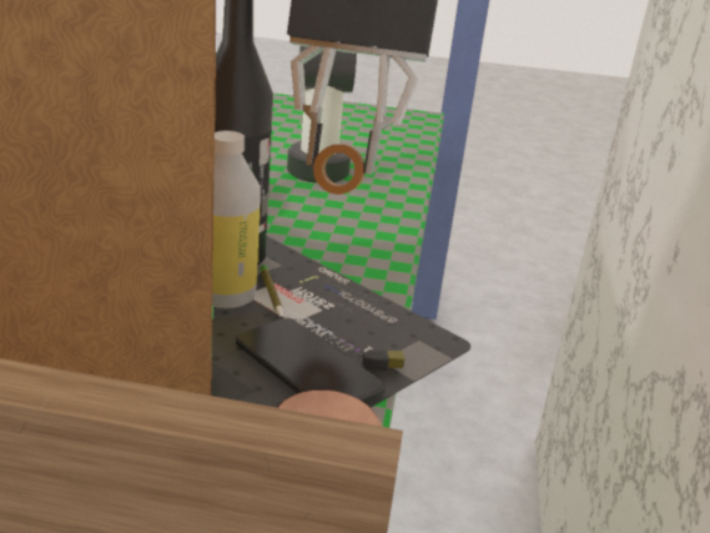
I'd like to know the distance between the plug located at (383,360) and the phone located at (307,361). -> about 0.068 m
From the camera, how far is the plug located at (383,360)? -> about 0.733 m
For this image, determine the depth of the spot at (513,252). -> about 2.672 m
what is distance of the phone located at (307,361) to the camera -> about 0.726 m
